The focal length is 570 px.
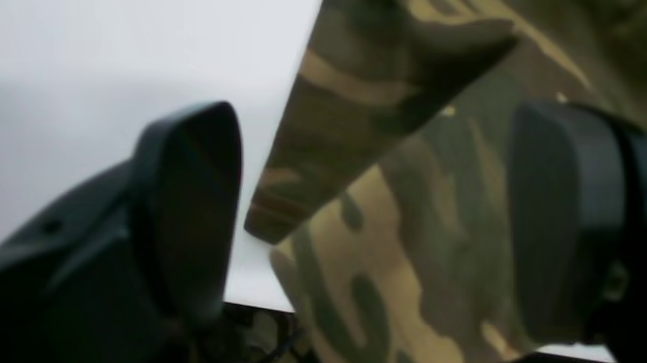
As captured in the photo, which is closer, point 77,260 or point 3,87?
point 77,260

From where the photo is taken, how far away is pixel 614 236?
0.250ft

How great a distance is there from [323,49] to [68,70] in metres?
0.115

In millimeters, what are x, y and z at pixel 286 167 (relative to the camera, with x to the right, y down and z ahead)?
(-13, -5, 209)

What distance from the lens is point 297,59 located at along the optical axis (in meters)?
0.209

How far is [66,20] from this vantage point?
0.795 feet

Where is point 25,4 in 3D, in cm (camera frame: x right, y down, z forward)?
(-12.2, -7.3, 24.7)

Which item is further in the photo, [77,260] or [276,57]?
[276,57]

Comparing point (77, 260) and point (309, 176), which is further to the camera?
point (309, 176)

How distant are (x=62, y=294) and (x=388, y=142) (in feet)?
0.455

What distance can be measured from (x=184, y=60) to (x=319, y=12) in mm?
60

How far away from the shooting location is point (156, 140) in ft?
0.292

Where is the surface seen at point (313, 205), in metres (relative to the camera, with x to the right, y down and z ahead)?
(-0.003, 0.009, 0.209)

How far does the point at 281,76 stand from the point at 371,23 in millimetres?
41

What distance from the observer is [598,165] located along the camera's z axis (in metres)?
0.076

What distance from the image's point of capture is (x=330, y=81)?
198 millimetres

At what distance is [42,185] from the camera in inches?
10.06

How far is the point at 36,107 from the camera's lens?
0.828 feet

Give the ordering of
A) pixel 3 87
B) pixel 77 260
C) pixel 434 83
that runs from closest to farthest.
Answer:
pixel 77 260 < pixel 434 83 < pixel 3 87

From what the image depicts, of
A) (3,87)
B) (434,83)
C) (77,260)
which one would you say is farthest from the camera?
(3,87)

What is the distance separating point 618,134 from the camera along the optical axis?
7.9 centimetres

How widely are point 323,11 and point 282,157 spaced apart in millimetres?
54
